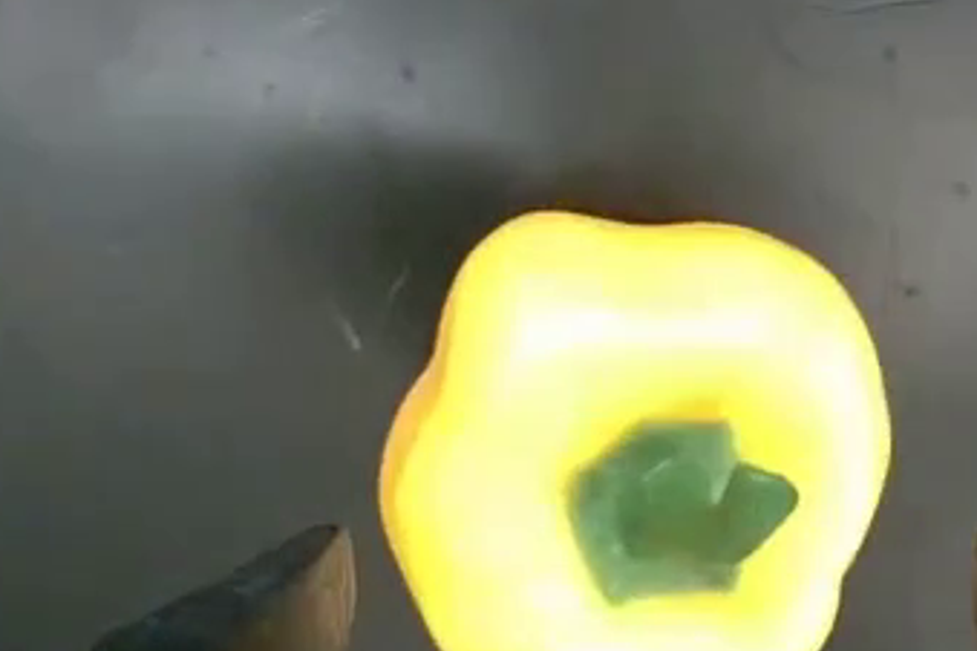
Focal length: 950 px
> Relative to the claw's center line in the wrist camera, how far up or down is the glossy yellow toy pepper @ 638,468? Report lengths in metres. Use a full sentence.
The vertical component of the glossy yellow toy pepper @ 638,468's offset from the gripper axis, in the wrist image, is 0.005 m up.
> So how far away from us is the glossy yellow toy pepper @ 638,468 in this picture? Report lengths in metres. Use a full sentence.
By my estimate, the glossy yellow toy pepper @ 638,468 is 0.128 m from the camera.
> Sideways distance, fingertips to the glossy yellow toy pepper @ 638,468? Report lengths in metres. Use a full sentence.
To line the gripper up with the glossy yellow toy pepper @ 638,468, it needs to move 0.005 m left.
